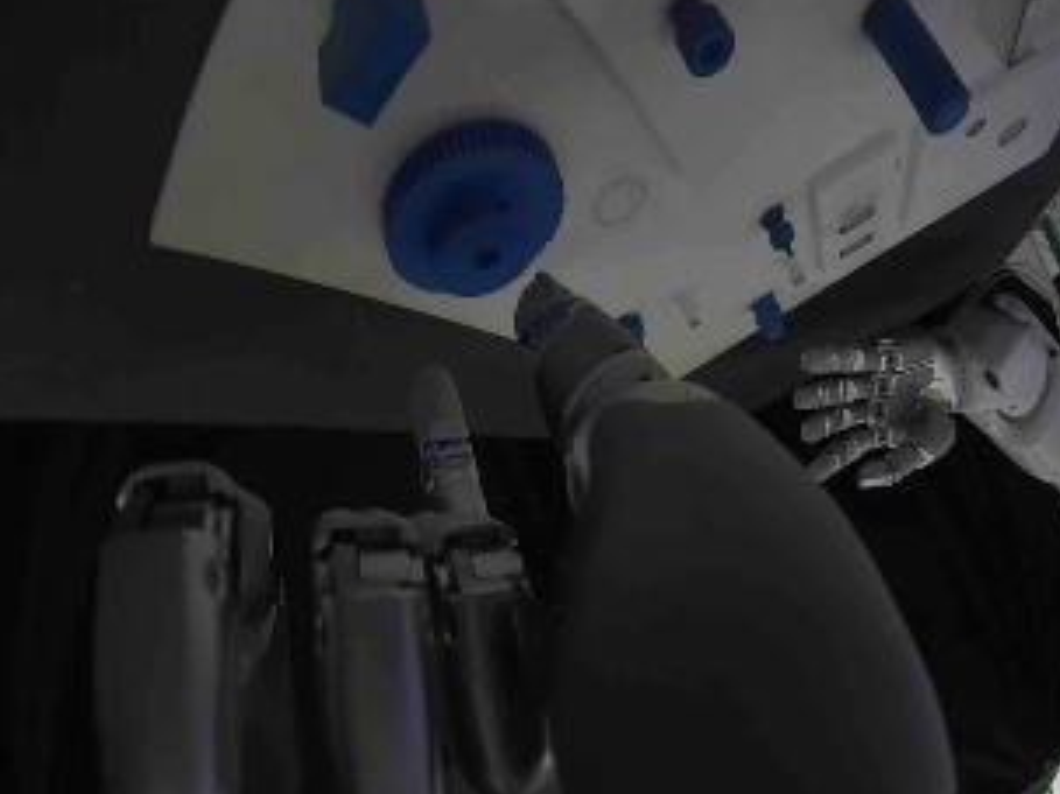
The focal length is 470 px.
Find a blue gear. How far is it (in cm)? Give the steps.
Location: (470, 204)
Edge pixels: (472, 124), (472, 295)
Apparent size = 295 - 124 = 171 px
Real size: about 4.6 cm
Distance = focal length * real size / apparent size = 470 * 4.6 / 171 = 12.6 cm
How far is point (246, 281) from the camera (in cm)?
13.7
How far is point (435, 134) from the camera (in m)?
0.118
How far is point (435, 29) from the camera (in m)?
0.091
